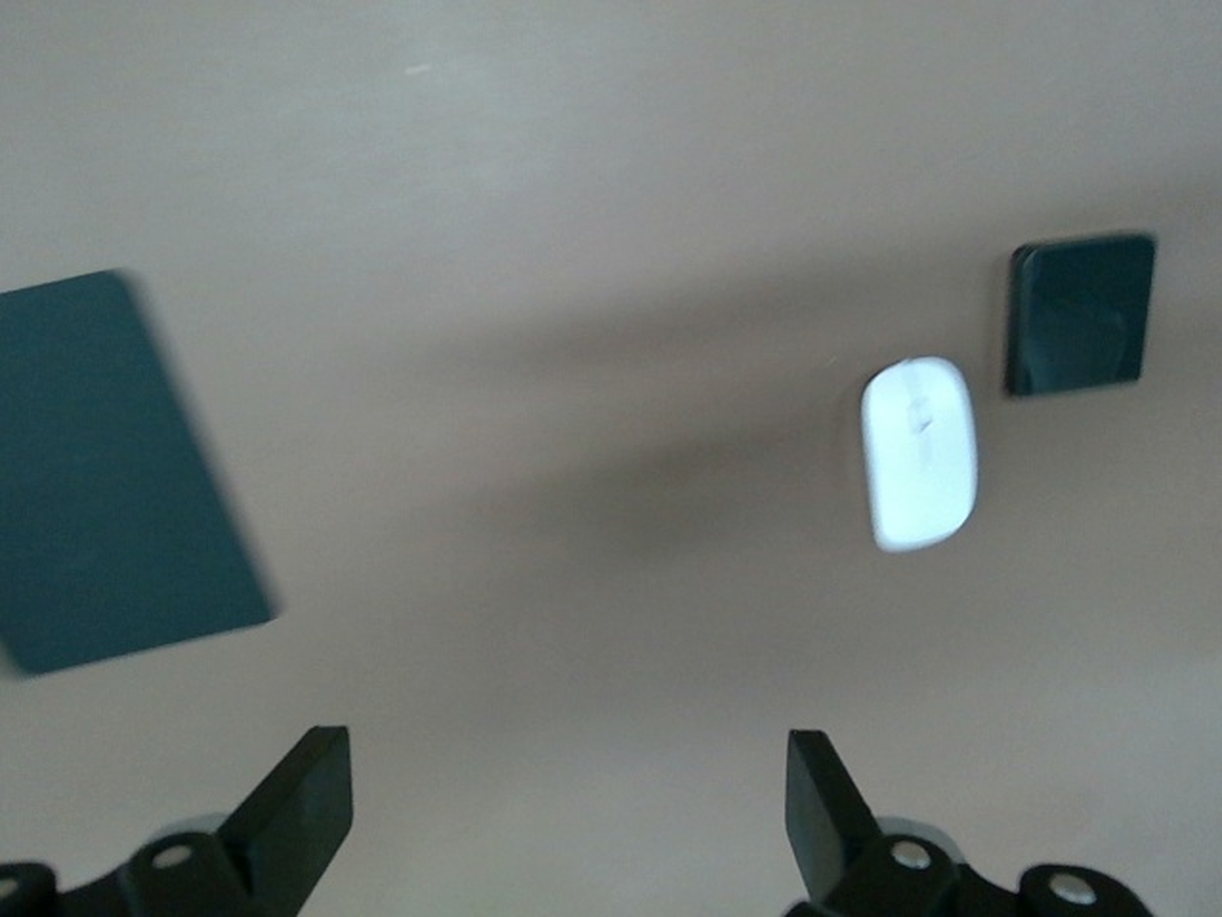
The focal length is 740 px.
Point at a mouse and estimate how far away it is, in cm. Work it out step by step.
Location: (919, 455)
Opposite edges: (866, 459), (976, 447)
Apparent span = √((976 - 866)² + (459 - 447)²) = 111 px
Physical span ≈ 6.4 cm
Depth = focal length × physical span / apparent span = 740 × 6.4 / 111 = 42.7 cm
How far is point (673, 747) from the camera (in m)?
0.50
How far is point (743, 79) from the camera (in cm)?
36.0
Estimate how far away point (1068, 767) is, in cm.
53.1
